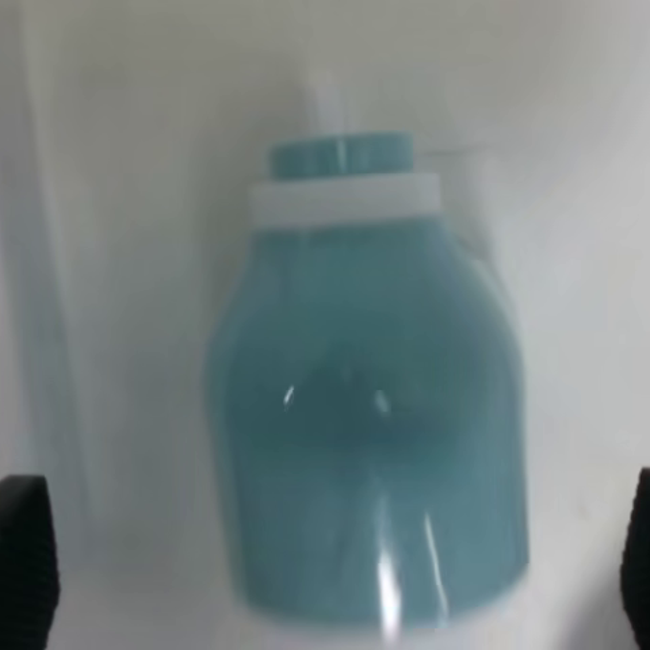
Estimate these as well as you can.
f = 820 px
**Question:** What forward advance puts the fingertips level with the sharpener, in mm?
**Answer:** Along where the gripper points, the separation between its tips and the sharpener is 82 millimetres.

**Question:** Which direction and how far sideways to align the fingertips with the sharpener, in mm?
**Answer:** With respect to the gripper tips, the lateral displacement of the sharpener is 10 millimetres to the right.

